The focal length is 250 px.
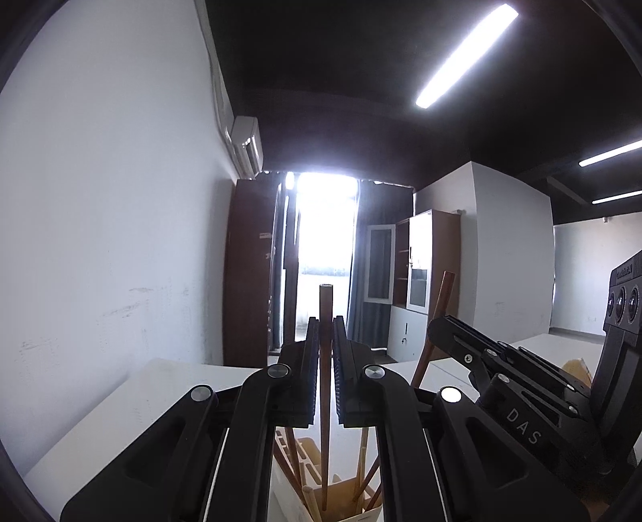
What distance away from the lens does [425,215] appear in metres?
2.228

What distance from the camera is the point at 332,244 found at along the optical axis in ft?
10.337

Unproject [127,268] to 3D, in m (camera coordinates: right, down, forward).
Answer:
(-0.698, 0.013, 0.663)

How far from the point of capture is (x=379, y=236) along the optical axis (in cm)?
292.9

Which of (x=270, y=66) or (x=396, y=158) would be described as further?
(x=396, y=158)

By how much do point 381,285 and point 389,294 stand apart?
0.143m

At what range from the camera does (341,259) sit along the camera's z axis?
3.159 meters

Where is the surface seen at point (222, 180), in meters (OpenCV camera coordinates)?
(-0.808, -0.662, 1.753)

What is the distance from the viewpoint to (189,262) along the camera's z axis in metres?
1.266

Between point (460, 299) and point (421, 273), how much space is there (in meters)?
0.478

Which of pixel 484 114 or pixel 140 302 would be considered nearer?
pixel 140 302

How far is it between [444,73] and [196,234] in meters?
1.860

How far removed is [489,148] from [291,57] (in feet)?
7.379

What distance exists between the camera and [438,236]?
6.984 feet

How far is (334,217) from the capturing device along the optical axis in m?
3.153

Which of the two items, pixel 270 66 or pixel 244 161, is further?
pixel 244 161

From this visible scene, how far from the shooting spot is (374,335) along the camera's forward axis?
2.968m

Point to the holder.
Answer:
(358,512)
